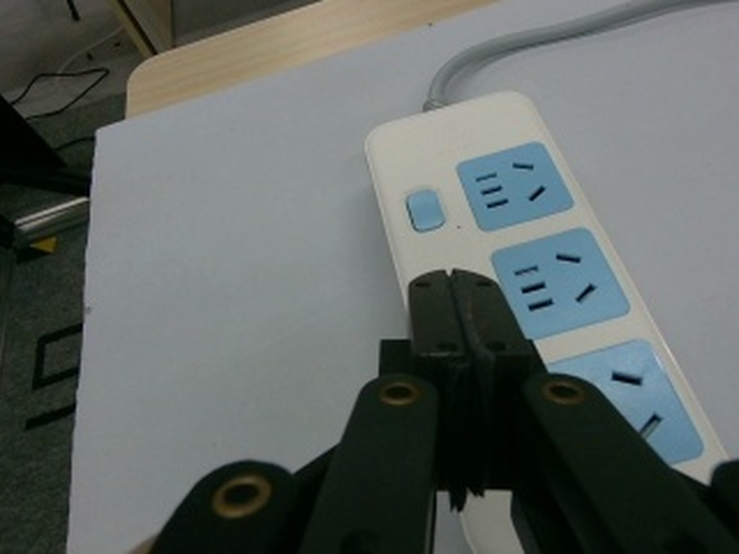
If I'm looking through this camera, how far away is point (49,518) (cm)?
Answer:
~87.7cm
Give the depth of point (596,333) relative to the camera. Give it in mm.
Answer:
~142mm
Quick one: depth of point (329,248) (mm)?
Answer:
~215mm
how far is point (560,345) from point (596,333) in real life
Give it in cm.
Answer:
~1.1cm
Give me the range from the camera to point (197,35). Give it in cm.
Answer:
~161.4cm
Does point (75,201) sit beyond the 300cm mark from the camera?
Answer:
no
